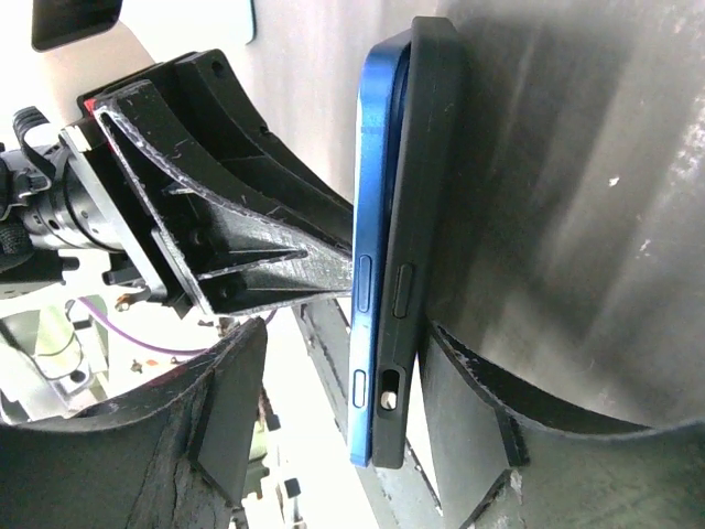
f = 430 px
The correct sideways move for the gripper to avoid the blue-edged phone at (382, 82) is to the left.
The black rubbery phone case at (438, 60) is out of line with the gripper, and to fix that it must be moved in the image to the left.
